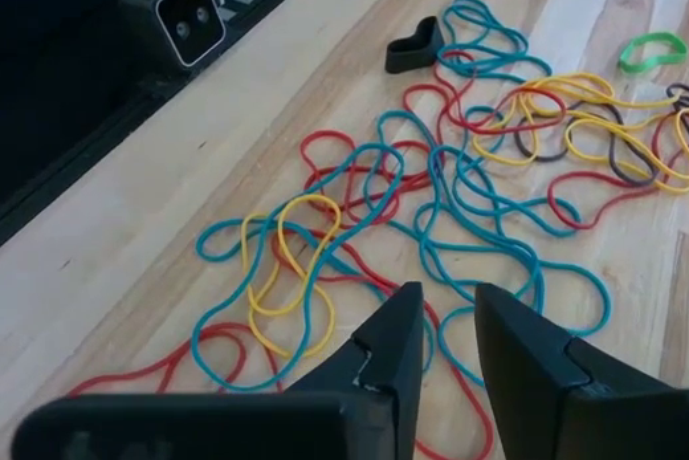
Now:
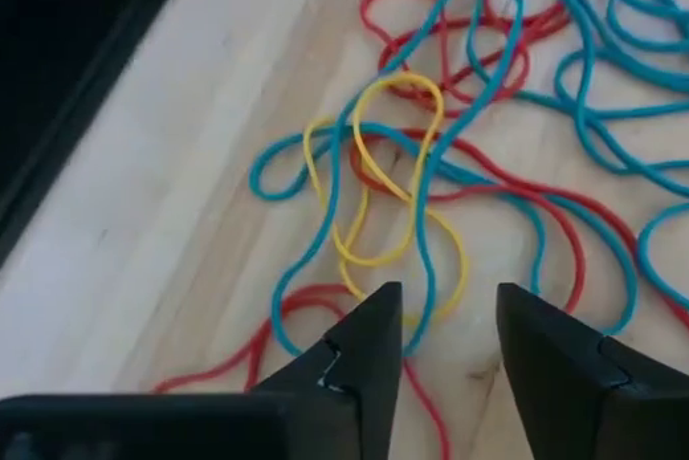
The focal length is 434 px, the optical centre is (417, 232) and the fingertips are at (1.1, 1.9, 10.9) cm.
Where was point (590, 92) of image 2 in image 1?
[432, 229]
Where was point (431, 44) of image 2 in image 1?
[342, 179]
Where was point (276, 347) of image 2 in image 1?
[189, 362]
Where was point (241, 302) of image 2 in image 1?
[170, 328]
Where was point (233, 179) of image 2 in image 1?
[184, 241]
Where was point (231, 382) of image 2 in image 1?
[147, 384]
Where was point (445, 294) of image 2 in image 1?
[313, 343]
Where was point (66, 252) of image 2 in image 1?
[32, 271]
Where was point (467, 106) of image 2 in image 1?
[355, 223]
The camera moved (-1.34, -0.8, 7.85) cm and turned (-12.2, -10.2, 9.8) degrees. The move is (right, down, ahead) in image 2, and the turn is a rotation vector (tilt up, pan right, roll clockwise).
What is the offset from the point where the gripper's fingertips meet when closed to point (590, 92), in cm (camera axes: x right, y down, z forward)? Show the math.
In image 1: (432, 229)
Lens distortion: small
Corrected for the turn = (432, 229) rotated by (12.2, 10.2, -9.8) degrees = (503, 125)
Disparity in x = 503 − 590 = -87 px
Pixels from centre = 503 − 417 = 86 px
Depth = (focal length × move right − pixels from centre × move ahead) / disparity = (434 × (-1.34) − 86 × 7.85) / (-87) = (-581.56 − 675.1) / (-87) = -1256.66 / (-87) = 14.4 cm
Right of the camera = (x − centre x) × depth / focal length = (590 − 417) × 14.4 / 434 = 5.7 cm
Down from the camera = (y − centre y) × depth / focal length = (92 − 232) × 14.4 / 434 = -4.6 cm
Offset = (right, down, depth) − fingertips = (5.7, -4.6, 14.4) − (1.1, 1.9, 10.9) = (4.6, -6.5, 3.5) cm
Between the fingers? no
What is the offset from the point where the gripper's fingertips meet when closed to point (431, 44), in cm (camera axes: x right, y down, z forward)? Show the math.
In image 1: (342, 179)
Lens distortion: small
Corrected for the turn = (342, 179) rotated by (12.2, 10.2, -9.8) degrees = (402, 91)
Disparity in y = 91 − 44 = 47 px
Pixels from centre = 91 − 232 = -141 px
Depth = (focal length × move down − pixels from centre × move ahead) / disparity = (434 × (-0.8) − (-141) × 7.85) / 47 = (-347.2 − (-1106.85)) / 47 = 759.65 / 47 = 16.2 cm
Right of the camera = (x − centre x) × depth / focal length = (431 − 417) × 16.2 / 434 = 0.5 cm
Down from the camera = (y − centre y) × depth / focal length = (44 − 232) × 16.2 / 434 = -7.0 cm
Offset = (right, down, depth) − fingertips = (0.5, -7.0, 16.2) − (1.1, 1.9, 10.9) = (-0.6, -8.9, 5.3) cm
Between the fingers? no
